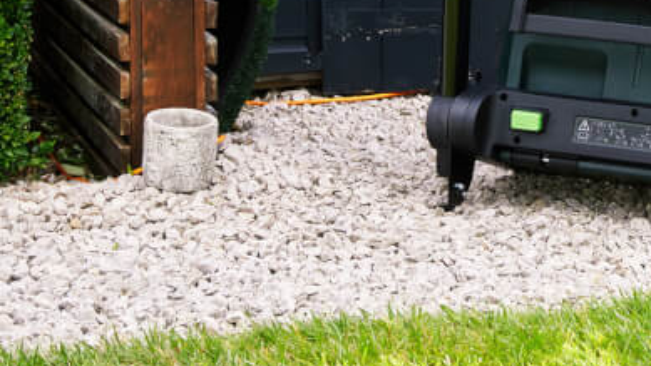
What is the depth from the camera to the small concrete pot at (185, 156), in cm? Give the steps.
Opposite edges: (180, 107), (180, 193)
Physical size across the view ~ 16.3 cm
Size in the image = 193 - 107 = 86 px
Focal length ~ 3620 px
Depth = focal length * physical size / size in the image = 3620 * 16.3 / 86 = 686.1 cm
